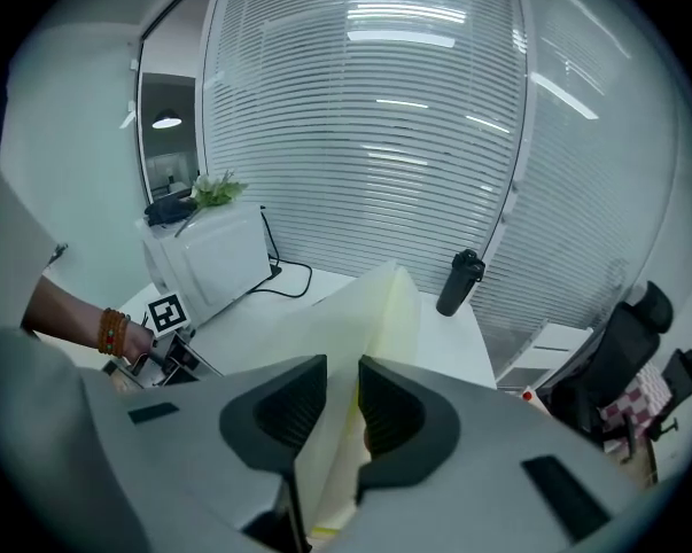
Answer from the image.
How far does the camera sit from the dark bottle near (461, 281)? Around 424 millimetres.
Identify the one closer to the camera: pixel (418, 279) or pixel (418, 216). Pixel (418, 216).
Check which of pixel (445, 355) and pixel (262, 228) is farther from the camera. Pixel (262, 228).
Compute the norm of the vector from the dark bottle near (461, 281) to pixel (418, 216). Around 227 millimetres.
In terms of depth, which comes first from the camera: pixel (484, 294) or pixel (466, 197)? Pixel (466, 197).
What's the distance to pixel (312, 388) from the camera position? Around 93 millimetres.
